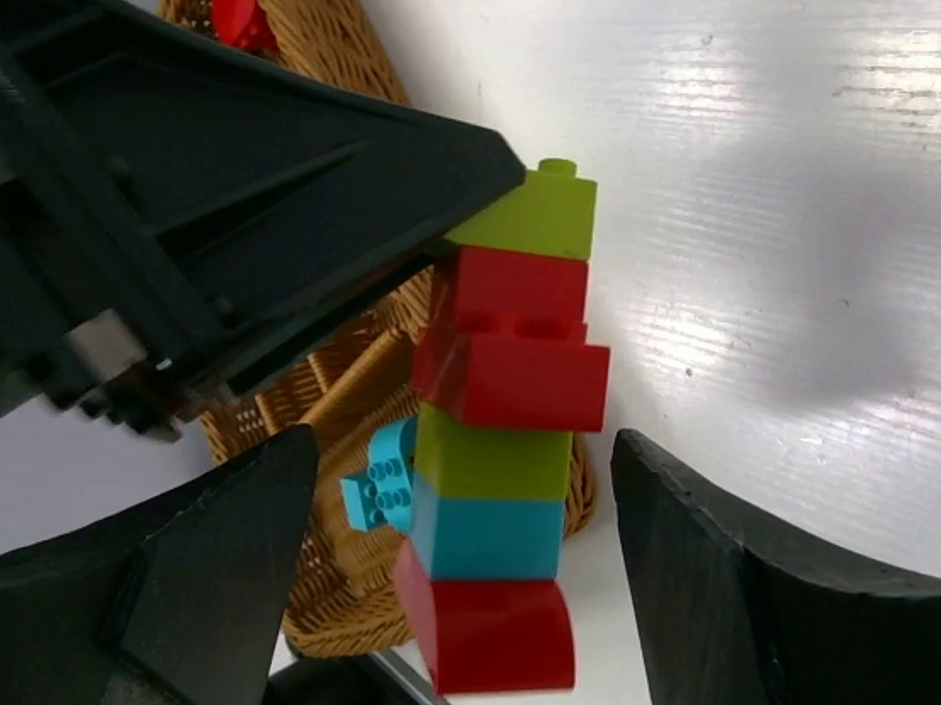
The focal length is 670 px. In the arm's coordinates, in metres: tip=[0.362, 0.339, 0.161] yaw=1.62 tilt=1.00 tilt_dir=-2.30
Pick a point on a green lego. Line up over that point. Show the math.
Green lego: at (546, 218)
Going straight down, the gripper lands at: (465, 441)
Error right in the image ≈ 0.002 m
Error up in the image ≈ 0.049 m
Image right, in the arm's axes = (cos(yaw), sin(yaw)) = (cos(1.62), sin(1.62)) = (-0.049, 0.999)
Image up, in the arm's axes = (-sin(yaw), cos(yaw)) = (-0.999, -0.049)
Move = error right * image right + error up * image up = 0.002 * (-0.049, 0.999) + 0.049 * (-0.999, -0.049) = (-0.049, 0.000) m
New position = tip + move = (0.362, 0.339) + (-0.049, 0.000) = (0.313, 0.339) m
Length of the move = sqrt((-0.049)^2 + 0.000^2) = 0.049 m
Already lined up (within 0.02 m)? 0.049 >= 0.02, so no
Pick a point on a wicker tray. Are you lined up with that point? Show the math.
Wicker tray: at (349, 388)
Going straight down, the gripper lands at: (465, 441)
Error right in the image ≈ -0.181 m
Error up in the image ≈ -0.040 m, ignoring height (the point only appears above the landing spot because of the viewpoint)
Image right, in the arm's axes = (cos(yaw), sin(yaw)) = (cos(1.62), sin(1.62)) = (-0.049, 0.999)
Image up, in the arm's axes = (-sin(yaw), cos(yaw)) = (-0.999, -0.049)
Move = error right * image right + error up * image up = -0.181 * (-0.049, 0.999) + (-0.040) * (-0.999, -0.049) = (0.049, -0.179) m
New position = tip + move = (0.362, 0.339) + (0.049, -0.179) = (0.411, 0.160) m
Length of the move = sqrt(0.049^2 + (-0.179)^2) = 0.186 m
Lined up (within 0.02 m)? 0.186 >= 0.02, so no
